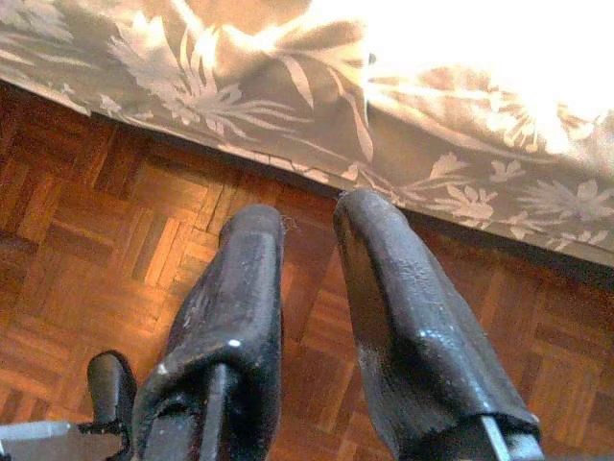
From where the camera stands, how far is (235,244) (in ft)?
0.231

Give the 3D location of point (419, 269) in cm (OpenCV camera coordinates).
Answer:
(1.9, 0.7, 6.4)

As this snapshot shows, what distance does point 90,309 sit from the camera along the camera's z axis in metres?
0.699

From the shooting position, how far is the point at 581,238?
0.434 metres

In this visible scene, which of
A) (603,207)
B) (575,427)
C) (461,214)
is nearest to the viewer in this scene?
(603,207)

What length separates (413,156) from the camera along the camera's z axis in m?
0.363

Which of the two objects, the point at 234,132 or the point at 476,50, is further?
the point at 234,132

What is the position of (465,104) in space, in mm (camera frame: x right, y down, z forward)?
(129, -98, 305)

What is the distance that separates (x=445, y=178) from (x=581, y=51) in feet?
0.472

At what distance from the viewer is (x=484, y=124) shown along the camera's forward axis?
0.310m

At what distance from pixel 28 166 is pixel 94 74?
431mm

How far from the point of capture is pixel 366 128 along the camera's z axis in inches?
13.66

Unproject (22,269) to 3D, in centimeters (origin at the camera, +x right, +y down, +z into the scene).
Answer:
(-52.3, 7.7, 71.5)

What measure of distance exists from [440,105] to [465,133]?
0.034 meters

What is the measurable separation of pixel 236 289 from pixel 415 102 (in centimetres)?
29.2

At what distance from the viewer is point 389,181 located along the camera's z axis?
426 millimetres

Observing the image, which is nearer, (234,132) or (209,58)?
(209,58)

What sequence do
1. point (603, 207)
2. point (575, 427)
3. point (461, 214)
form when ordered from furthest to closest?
point (575, 427)
point (461, 214)
point (603, 207)

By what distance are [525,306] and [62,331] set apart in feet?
2.742

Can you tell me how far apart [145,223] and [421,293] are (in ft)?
2.357

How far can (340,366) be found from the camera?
2.238 ft

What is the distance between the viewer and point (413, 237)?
7.3 centimetres

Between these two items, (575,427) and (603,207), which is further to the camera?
(575,427)
